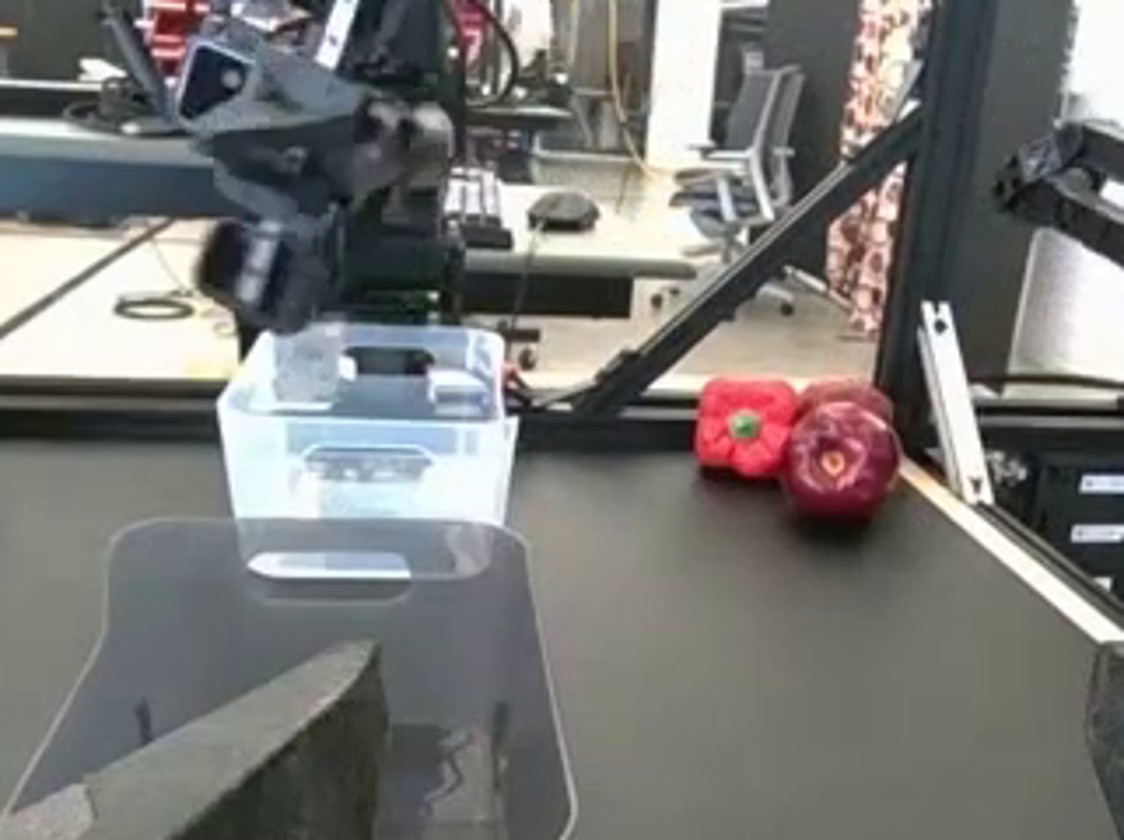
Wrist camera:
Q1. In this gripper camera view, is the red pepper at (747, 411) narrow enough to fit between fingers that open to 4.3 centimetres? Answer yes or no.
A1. No

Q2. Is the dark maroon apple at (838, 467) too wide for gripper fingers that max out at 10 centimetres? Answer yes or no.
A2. No

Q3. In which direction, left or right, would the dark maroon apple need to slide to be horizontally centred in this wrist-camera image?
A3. left

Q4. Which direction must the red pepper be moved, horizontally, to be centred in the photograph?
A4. left

